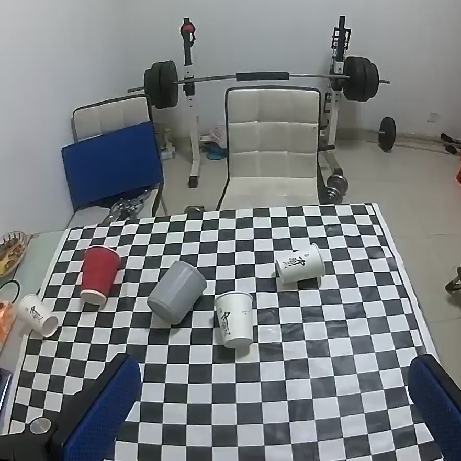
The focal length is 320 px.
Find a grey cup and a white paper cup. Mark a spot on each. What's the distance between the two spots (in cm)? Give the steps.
Grey cup: at (181, 285), depth ≈ 59.2 cm
White paper cup: at (233, 306), depth ≈ 57.3 cm
Offset across the image ≈ 10.8 cm
Depth offset = 59.2 - 57.3 = 1.9 cm
Distance = √(offset across the image² + depth offset²) = √(10.8² + 1.9²) = 11.0 cm
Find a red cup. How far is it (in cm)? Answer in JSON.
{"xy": [99, 269], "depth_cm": 62.5}
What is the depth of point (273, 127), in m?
1.297
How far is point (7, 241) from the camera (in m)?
0.742
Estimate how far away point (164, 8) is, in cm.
157.5
